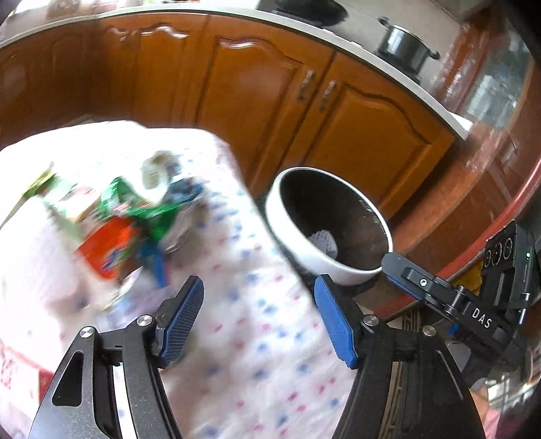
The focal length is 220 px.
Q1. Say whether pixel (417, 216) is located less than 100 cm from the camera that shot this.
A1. yes

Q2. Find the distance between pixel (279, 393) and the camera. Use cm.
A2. 13.4

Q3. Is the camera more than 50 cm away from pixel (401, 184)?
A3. yes

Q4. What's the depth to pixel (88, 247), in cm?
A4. 11.9

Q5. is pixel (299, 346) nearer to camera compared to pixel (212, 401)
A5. no

